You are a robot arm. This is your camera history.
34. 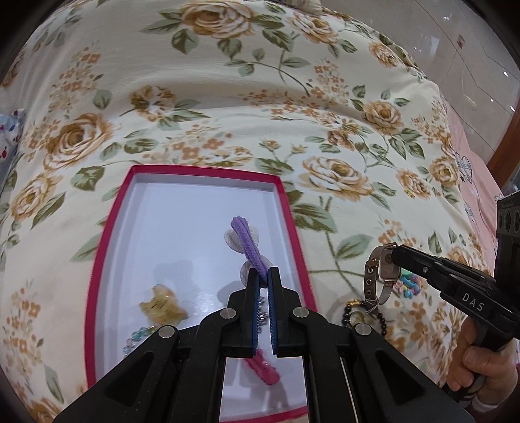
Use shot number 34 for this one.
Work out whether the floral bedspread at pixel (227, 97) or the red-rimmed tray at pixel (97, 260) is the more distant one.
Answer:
For the floral bedspread at pixel (227, 97) versus the red-rimmed tray at pixel (97, 260), the deeper object is the floral bedspread.
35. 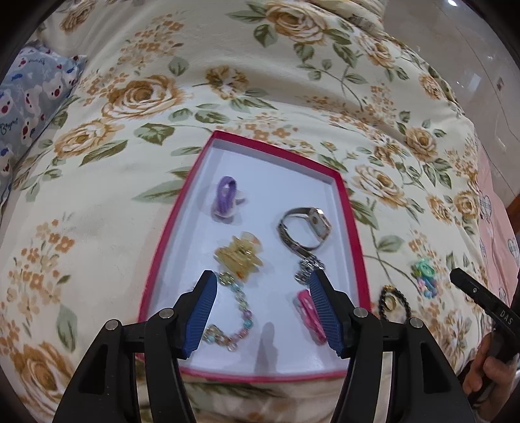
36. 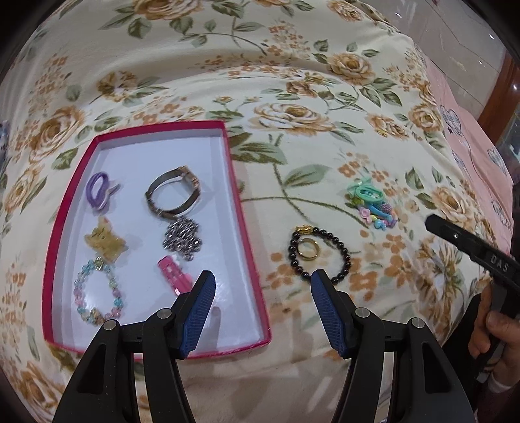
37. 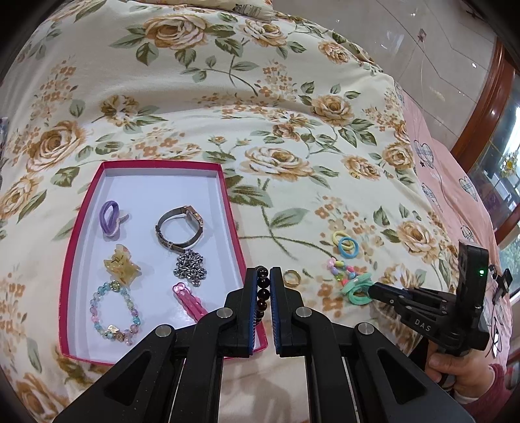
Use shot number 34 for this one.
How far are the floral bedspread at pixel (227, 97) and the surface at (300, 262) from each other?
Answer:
As the crow flies, the floral bedspread at pixel (227, 97) to the surface at (300, 262) is 38.8 centimeters.
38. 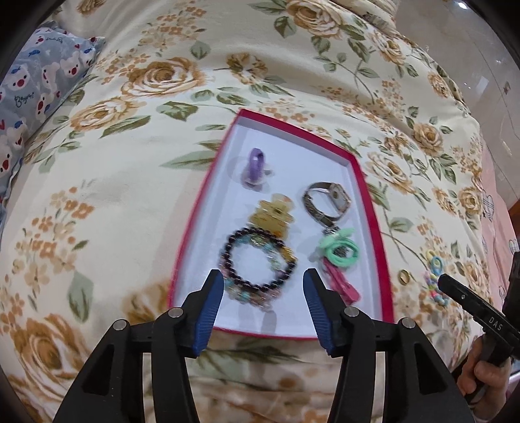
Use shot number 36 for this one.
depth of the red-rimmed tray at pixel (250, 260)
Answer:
Looking through the camera, the red-rimmed tray at pixel (250, 260) is about 16.4 centimeters away.
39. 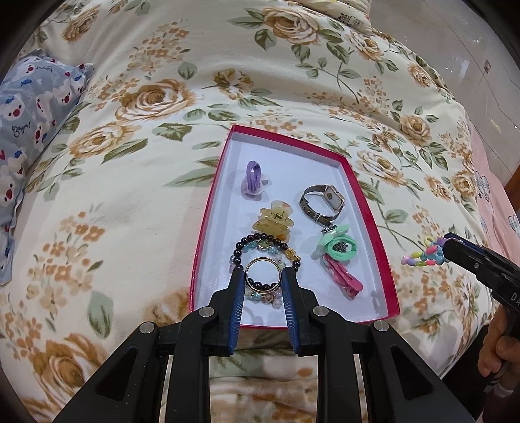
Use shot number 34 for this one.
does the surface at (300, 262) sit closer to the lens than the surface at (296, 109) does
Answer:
Yes
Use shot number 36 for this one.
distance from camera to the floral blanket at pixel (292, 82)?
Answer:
Relative to the camera, the floral blanket at pixel (292, 82) sits at a depth of 39.6 centimeters.
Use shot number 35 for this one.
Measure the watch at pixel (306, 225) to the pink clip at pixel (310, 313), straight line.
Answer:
The distance from the watch at pixel (306, 225) to the pink clip at pixel (310, 313) is 11.3 centimeters.
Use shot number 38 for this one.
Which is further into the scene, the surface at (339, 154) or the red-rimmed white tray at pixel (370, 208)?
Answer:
Seen from the camera, of the surface at (339, 154) and the red-rimmed white tray at pixel (370, 208) the further one is the surface at (339, 154).
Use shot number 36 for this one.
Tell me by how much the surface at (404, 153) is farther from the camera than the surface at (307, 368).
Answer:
Measured from the camera, the surface at (404, 153) sits behind the surface at (307, 368) by 20.9 centimeters.
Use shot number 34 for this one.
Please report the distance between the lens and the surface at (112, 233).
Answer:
Along the camera's viewing axis, the surface at (112, 233) is 17.7 centimeters out.
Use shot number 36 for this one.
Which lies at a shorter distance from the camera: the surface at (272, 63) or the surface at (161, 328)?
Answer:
Measured from the camera, the closer of the surface at (272, 63) and the surface at (161, 328) is the surface at (161, 328).
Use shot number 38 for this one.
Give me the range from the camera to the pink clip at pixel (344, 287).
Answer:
The pink clip at pixel (344, 287) is at a depth of 18.2 centimeters.
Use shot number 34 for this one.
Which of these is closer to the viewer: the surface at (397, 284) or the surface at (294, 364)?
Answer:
Comparing the surface at (397, 284) and the surface at (294, 364), the smaller distance from the camera belongs to the surface at (294, 364).
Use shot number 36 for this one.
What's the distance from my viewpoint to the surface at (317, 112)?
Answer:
The surface at (317, 112) lies at roughly 35.4 centimeters from the camera.
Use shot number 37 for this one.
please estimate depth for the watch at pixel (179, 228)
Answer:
The camera is separated from the watch at pixel (179, 228) by 25.0 centimeters.
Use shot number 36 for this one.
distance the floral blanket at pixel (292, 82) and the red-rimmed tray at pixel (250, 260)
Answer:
The floral blanket at pixel (292, 82) and the red-rimmed tray at pixel (250, 260) are 44.7 centimeters apart.
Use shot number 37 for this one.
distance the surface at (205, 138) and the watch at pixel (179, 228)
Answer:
The 3D distance between the surface at (205, 138) and the watch at pixel (179, 228) comes to 23.6 centimeters.
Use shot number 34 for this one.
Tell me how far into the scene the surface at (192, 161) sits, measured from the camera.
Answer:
In camera coordinates, the surface at (192, 161) has a depth of 30.2 centimeters.
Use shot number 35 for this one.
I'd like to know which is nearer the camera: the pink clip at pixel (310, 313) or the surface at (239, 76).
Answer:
In the comparison between the pink clip at pixel (310, 313) and the surface at (239, 76), the closer to the camera is the pink clip at pixel (310, 313).
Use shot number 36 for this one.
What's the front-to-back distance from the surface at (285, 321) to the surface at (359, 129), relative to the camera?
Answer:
How much farther the surface at (359, 129) is than the surface at (285, 321) from the camera: 19.4 centimeters.
